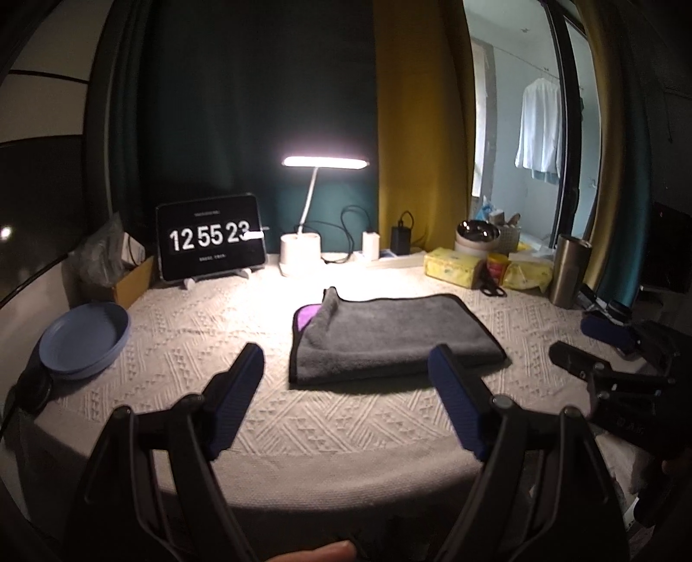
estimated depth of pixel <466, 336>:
15 inches.
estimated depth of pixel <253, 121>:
20 inches.
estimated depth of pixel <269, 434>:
9 inches.
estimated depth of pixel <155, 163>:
19 inches.
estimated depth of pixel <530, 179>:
80 inches.
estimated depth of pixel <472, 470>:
7 inches.
